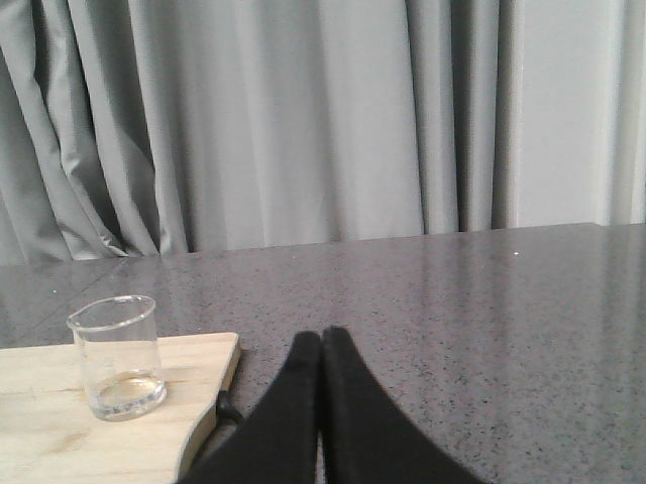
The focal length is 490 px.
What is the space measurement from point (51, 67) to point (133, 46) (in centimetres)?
10.6

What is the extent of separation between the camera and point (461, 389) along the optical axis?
328mm

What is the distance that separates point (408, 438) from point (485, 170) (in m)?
0.685

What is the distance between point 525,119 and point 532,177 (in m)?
0.083

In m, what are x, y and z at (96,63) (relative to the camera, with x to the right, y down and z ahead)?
(-0.295, -0.216, 0.639)

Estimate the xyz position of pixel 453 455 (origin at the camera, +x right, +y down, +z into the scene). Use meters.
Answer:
(0.068, 0.121, 0.269)

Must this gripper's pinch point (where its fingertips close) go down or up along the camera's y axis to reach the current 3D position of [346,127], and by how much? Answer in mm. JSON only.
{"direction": "up", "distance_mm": 177}

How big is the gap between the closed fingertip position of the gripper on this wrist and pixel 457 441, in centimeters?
19.7

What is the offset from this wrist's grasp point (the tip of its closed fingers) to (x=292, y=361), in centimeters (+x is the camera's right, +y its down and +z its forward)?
(-0.7, -0.6, -2.1)

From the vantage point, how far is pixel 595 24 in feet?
2.144

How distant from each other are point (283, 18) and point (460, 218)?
37.8 cm

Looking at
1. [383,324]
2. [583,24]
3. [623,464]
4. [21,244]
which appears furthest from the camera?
[21,244]

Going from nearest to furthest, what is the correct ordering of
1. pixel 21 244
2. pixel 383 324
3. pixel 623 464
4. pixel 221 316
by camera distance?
pixel 623 464 < pixel 383 324 < pixel 221 316 < pixel 21 244

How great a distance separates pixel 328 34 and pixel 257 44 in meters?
0.095

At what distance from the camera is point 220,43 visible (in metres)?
0.678

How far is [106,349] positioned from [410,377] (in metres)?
0.198

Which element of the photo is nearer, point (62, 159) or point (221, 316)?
point (221, 316)

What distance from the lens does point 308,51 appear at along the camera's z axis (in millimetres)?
673

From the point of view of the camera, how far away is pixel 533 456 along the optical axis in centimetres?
26.3

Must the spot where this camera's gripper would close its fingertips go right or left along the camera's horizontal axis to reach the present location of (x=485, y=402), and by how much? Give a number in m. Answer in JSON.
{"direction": "right", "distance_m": 0.099}

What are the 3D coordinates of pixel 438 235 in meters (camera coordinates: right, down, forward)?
(0.161, 0.006, 0.713)

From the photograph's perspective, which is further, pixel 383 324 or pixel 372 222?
pixel 372 222

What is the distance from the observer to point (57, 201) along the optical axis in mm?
699

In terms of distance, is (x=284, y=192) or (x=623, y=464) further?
(x=284, y=192)

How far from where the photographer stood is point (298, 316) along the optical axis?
0.468 meters

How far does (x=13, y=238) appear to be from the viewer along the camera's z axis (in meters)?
0.714

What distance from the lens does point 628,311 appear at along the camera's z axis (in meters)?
0.426
